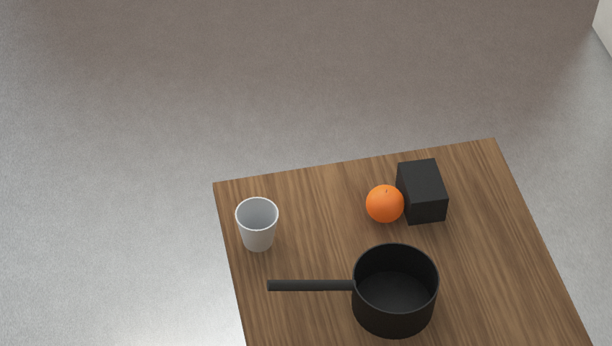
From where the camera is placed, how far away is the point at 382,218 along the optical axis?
2.12m

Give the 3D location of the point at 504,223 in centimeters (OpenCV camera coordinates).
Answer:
(42.8, 10.8, 216.8)

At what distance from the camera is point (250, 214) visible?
2.11 m

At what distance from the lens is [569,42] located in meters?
3.53

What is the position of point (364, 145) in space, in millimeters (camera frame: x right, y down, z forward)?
(187, -86, 3195)

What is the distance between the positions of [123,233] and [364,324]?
1180mm

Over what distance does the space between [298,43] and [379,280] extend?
1.61m

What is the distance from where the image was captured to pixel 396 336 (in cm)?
196.6

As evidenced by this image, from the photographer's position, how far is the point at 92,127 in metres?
3.23

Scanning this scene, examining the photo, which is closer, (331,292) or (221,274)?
(331,292)

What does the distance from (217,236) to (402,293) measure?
1.02 metres

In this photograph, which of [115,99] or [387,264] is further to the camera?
[115,99]

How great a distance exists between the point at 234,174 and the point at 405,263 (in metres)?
1.16

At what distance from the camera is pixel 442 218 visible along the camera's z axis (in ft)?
7.08

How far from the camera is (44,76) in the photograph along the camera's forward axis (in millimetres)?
3389

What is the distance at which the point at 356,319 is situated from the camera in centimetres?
199.9

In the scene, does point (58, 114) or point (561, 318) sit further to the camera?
point (58, 114)
